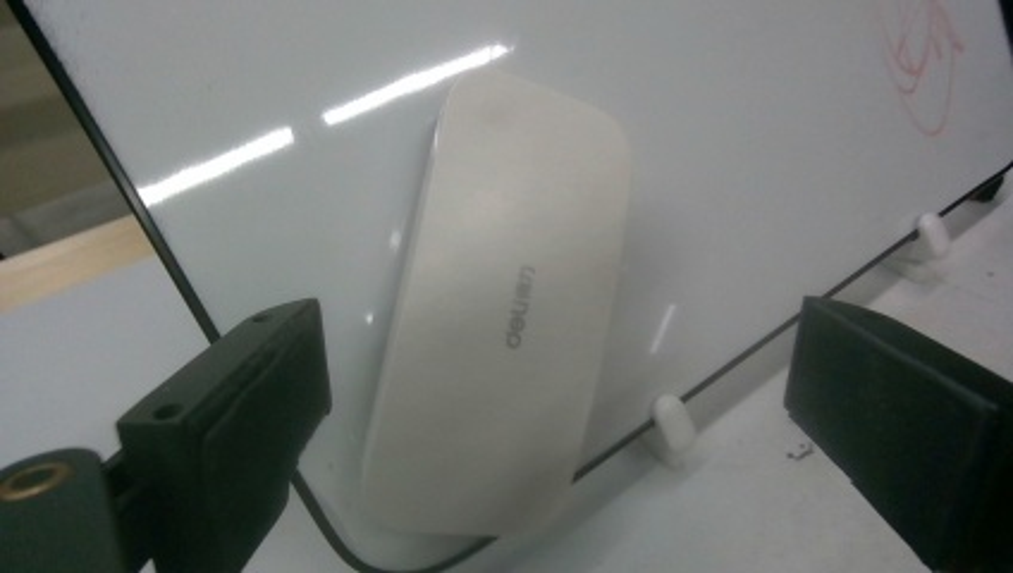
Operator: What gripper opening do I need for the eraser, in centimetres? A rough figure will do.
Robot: I'd say 6 centimetres.
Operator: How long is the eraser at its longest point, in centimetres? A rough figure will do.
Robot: It comes to about 13 centimetres.
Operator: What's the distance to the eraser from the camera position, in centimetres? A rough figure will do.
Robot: I'd say 14 centimetres.
